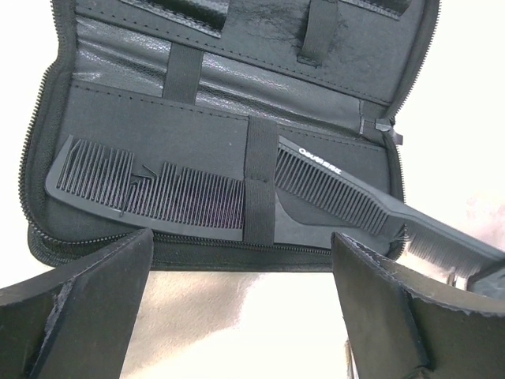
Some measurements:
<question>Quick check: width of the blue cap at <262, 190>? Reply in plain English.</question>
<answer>I can't tell, because I don't see any blue cap.</answer>
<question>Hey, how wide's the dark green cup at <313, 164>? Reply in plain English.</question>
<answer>This image doesn't seem to have a dark green cup in it.</answer>
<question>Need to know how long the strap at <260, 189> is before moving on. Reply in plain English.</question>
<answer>At full length, the strap at <260, 189> measures close to 75 mm.</answer>
